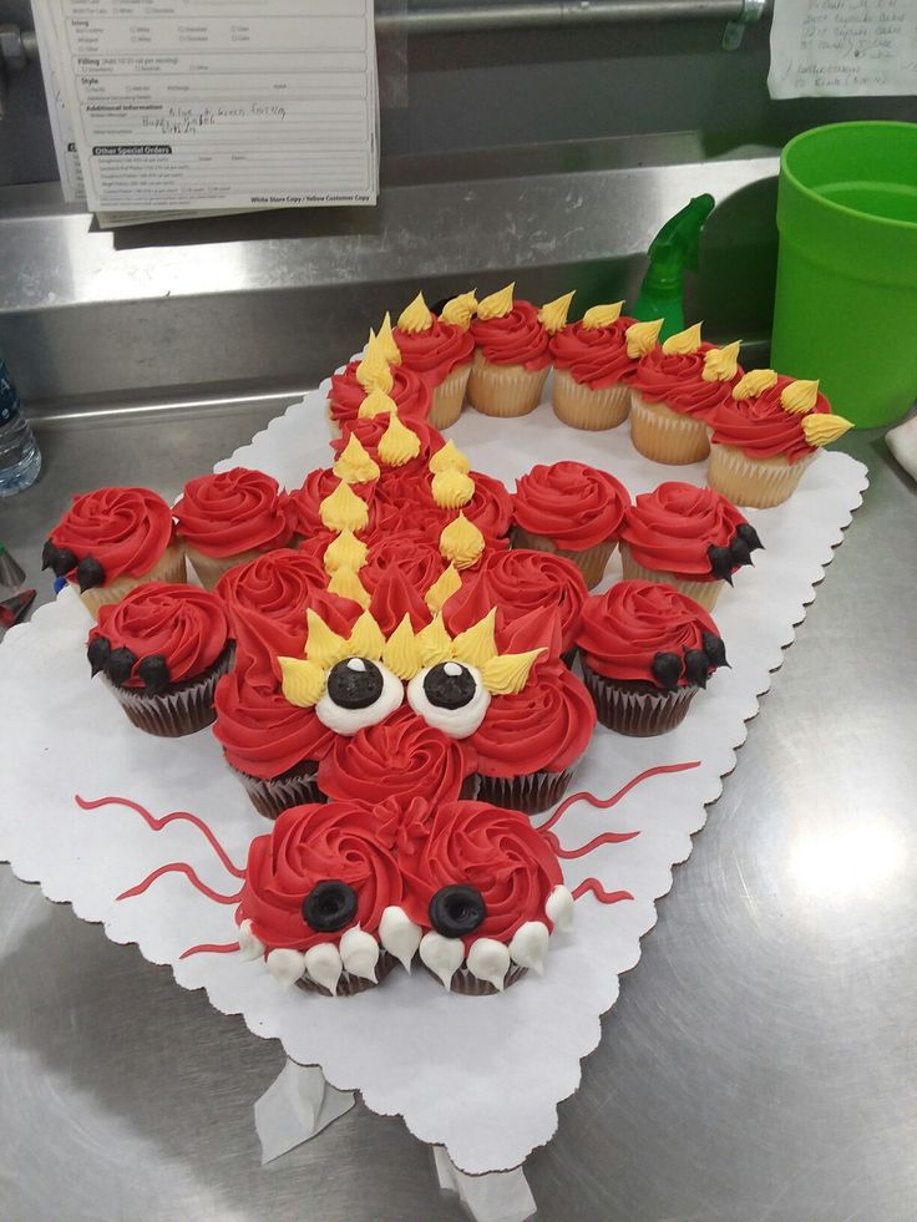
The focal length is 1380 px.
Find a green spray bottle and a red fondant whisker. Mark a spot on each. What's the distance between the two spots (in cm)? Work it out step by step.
Green spray bottle: at (672, 267), depth ~ 93.1 cm
Red fondant whisker: at (163, 822), depth ~ 67.7 cm
Difference across the image ~ 44.4 cm
Depth difference = 93.1 - 67.7 = 25.4 cm
Distance = sqrt(difference across the image**2 + depth difference**2) = sqrt(44.4**2 + 25.4**2) = 51.2 cm
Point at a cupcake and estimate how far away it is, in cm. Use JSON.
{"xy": [481, 895], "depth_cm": 58.1}
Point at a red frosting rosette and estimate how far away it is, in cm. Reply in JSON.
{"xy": [396, 762], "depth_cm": 62.7}
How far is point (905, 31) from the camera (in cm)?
92.7
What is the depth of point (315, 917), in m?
0.569
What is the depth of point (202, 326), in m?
0.945
